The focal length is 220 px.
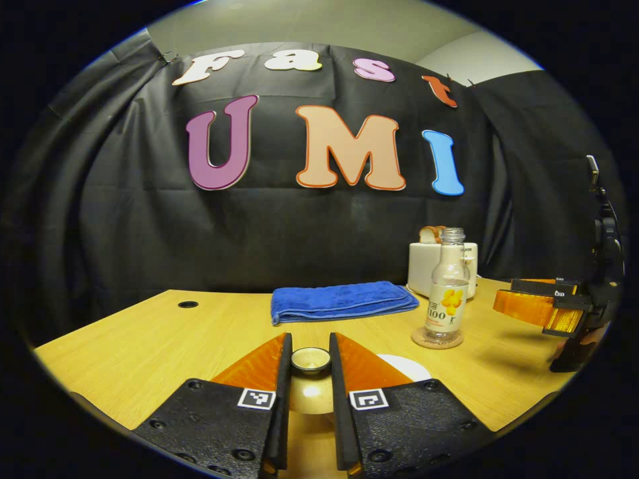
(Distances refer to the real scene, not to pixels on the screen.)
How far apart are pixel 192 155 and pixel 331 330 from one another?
67.7cm

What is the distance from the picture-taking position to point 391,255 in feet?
2.108

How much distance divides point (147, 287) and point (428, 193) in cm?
102.1

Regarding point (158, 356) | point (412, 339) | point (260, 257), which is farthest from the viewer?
point (260, 257)

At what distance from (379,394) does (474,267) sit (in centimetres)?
47.1

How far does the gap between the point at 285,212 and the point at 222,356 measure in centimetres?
45.6

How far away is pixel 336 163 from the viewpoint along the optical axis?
60.8 centimetres

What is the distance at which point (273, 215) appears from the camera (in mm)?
593

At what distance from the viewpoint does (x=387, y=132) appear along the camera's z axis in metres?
0.628

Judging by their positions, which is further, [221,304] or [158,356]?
[221,304]

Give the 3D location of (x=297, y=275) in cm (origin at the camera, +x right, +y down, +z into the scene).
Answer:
(-6.3, 12.1, 61.3)

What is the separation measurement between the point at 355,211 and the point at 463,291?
1.414ft

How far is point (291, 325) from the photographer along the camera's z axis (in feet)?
1.254

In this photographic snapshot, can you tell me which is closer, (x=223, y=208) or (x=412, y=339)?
(x=412, y=339)

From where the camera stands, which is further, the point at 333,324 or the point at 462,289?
the point at 333,324

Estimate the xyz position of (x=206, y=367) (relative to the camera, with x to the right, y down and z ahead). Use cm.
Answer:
(-14.6, 18.9, 20.0)

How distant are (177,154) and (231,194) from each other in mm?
274

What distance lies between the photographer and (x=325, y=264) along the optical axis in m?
0.620

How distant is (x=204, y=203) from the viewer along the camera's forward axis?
22.21 inches

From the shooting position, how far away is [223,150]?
53.9 cm

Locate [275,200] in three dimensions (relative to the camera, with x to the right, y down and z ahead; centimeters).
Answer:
(-12.4, -12.7, 59.1)

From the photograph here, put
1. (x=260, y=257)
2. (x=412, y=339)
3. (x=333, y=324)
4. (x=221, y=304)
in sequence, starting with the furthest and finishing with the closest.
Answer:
(x=260, y=257) > (x=221, y=304) > (x=333, y=324) > (x=412, y=339)

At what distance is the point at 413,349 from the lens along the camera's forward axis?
254mm
